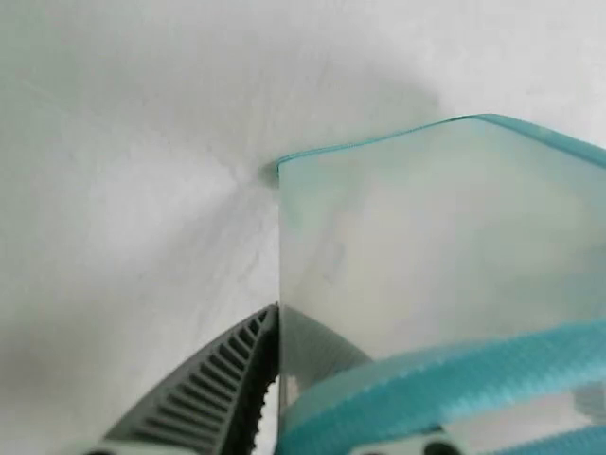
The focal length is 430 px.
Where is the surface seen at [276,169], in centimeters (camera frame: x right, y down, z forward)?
(-1.7, -3.8, 27.3)

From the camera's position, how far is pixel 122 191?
267 mm

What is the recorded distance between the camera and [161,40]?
10.55 inches

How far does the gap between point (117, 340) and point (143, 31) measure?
0.19 m

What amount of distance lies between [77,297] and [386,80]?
0.24 m

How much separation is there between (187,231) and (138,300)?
52 millimetres

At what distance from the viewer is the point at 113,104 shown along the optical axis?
0.875ft

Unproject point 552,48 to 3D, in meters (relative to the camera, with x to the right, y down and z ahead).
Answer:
(0.162, -0.117, 0.279)

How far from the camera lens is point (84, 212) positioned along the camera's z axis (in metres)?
0.27

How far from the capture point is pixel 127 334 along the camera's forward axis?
0.27 metres

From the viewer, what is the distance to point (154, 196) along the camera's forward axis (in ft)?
0.88

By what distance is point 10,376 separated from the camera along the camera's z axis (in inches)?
10.45

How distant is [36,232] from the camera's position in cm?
26.5

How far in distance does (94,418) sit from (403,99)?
280mm

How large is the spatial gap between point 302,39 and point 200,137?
9.0 cm

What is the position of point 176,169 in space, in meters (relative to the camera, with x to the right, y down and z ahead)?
(-0.080, -0.037, 0.269)

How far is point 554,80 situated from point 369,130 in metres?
0.12

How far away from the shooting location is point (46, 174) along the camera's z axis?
0.870ft
